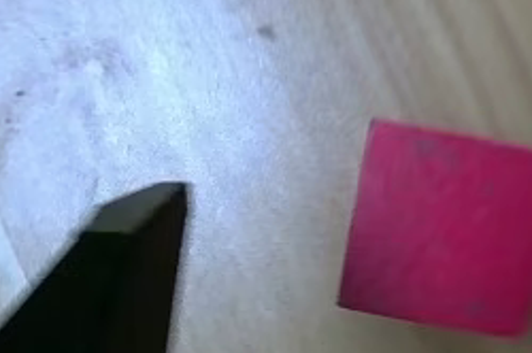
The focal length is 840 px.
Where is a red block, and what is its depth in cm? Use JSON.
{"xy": [450, 232], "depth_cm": 17.7}
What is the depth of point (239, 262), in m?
0.21
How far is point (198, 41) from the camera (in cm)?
20.9
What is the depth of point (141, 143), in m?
0.21
